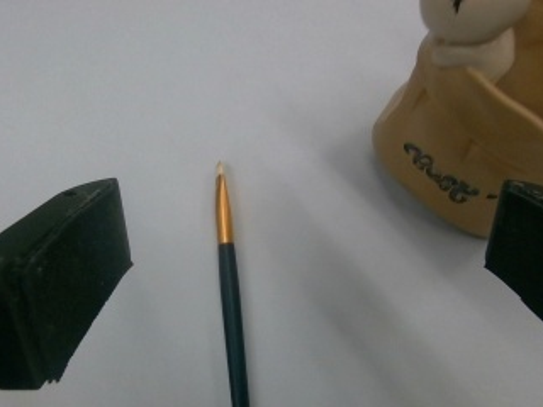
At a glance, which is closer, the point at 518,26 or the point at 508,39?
the point at 508,39

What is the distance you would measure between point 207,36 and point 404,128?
142mm

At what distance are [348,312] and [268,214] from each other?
0.057 meters

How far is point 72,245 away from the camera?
72mm

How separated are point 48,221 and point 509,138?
0.393ft

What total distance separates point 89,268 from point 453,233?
0.488ft

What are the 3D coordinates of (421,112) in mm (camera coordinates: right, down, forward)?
(54, -33, 130)

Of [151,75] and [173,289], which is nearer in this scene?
[173,289]

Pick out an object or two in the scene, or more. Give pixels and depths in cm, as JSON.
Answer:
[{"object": "cup", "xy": [525, 128], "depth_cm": 10.0}, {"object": "brush", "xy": [229, 280], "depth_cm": 16.2}]

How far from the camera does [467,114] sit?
112mm

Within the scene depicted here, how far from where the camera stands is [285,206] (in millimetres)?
177

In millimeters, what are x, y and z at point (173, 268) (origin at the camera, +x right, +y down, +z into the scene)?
(-44, 30, 169)

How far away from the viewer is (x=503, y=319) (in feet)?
0.485

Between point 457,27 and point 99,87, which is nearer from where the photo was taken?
point 457,27

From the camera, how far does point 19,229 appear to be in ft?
0.223

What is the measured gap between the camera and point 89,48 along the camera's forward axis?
0.751 ft

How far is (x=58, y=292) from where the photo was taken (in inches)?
2.66

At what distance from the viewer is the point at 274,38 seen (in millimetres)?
221
